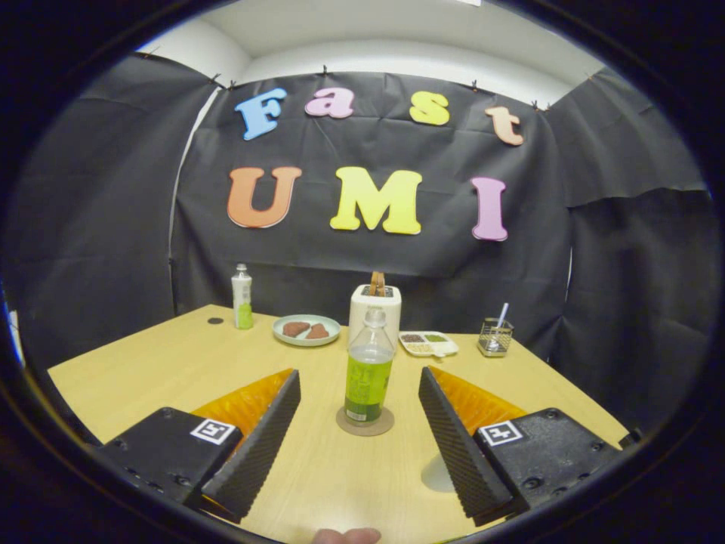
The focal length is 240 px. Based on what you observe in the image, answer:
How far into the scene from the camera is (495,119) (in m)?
0.74

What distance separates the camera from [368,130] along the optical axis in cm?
81.7

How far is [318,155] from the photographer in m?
0.86

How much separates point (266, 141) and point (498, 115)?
3.421ft

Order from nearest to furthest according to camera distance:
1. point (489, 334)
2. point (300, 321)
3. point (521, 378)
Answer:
point (521, 378) < point (489, 334) < point (300, 321)

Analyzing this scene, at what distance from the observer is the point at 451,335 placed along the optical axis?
29.59 inches

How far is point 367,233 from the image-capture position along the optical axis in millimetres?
878

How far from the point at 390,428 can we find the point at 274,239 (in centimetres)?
80.4

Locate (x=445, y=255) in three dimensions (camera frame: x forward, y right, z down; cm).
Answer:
(85.8, 30.6, -7.3)

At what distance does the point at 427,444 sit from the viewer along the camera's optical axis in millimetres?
244

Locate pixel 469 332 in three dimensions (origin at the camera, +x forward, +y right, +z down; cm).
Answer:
(87.7, 42.5, 27.2)

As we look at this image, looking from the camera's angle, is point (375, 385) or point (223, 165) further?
point (223, 165)

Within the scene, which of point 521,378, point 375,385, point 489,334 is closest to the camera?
point 375,385

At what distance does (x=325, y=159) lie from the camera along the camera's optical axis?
0.86m

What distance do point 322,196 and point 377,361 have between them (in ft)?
2.52

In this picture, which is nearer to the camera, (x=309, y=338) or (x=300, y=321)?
(x=309, y=338)

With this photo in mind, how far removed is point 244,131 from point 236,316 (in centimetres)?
91.4

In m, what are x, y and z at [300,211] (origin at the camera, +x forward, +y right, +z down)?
(0.875, -0.232, -0.264)

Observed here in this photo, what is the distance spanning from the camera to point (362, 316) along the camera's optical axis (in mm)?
561

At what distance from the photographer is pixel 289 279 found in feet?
2.89

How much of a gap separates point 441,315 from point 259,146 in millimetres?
1096

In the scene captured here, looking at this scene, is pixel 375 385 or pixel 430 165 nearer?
pixel 375 385

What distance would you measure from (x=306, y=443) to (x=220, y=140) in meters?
1.25
